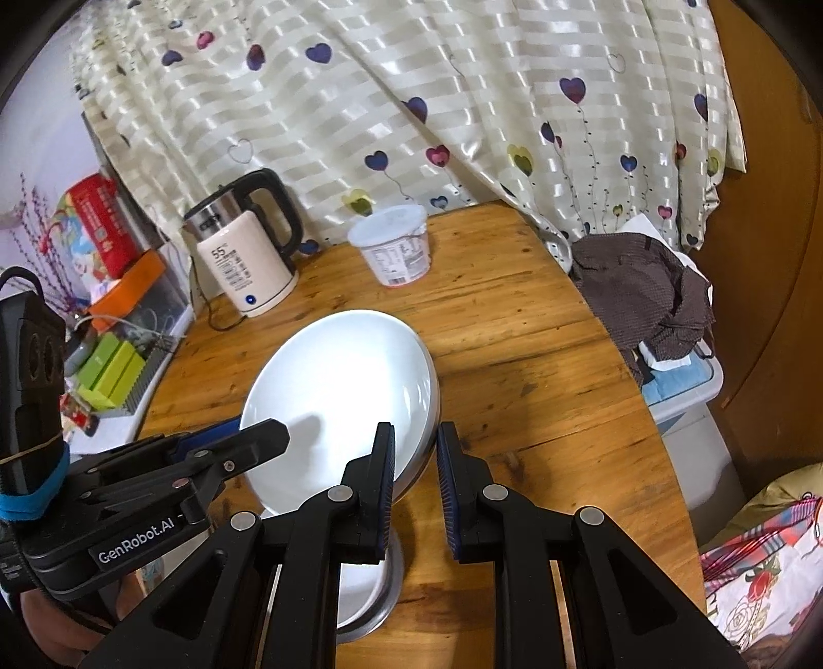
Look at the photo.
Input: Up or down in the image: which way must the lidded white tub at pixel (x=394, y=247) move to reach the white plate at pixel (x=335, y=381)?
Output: down
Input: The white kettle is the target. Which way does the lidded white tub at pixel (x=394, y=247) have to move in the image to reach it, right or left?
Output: left
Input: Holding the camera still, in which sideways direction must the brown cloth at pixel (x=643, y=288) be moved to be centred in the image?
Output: left
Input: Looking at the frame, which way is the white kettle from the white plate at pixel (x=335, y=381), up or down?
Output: up
